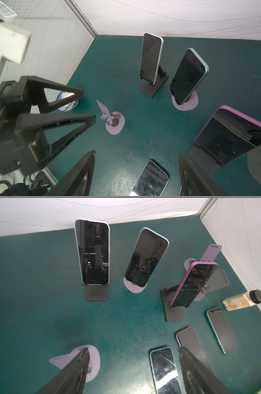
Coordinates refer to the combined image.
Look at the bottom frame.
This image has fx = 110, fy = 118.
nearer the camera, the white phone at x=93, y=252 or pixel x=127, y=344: the white phone at x=93, y=252
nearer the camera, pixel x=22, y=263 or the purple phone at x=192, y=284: the purple phone at x=192, y=284
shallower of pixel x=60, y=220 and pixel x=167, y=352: pixel x=167, y=352
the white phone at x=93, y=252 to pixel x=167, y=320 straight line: 29.5 centimeters
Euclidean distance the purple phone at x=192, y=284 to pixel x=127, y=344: 24.1 centimeters
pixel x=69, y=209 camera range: 37.5 centimeters
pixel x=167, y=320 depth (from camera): 36.7 centimeters
